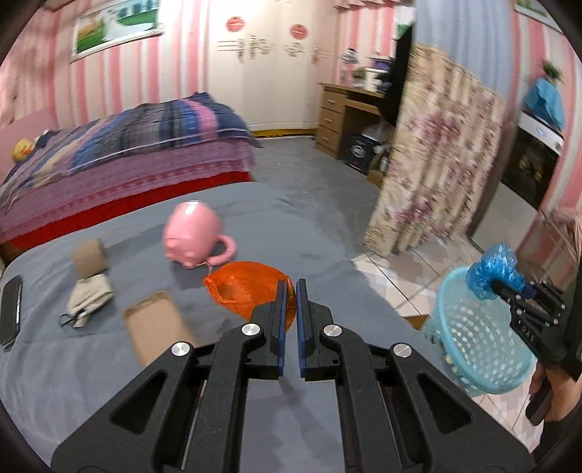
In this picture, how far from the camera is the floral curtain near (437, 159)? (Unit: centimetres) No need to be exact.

approx. 74 cm

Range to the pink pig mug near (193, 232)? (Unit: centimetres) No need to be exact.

approx. 27 cm

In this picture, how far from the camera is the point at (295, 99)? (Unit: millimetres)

approx. 2387 mm

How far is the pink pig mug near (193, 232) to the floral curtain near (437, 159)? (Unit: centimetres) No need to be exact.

approx. 90 cm

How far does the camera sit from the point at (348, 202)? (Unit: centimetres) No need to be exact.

approx. 147 cm

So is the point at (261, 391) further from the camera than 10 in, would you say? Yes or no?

no

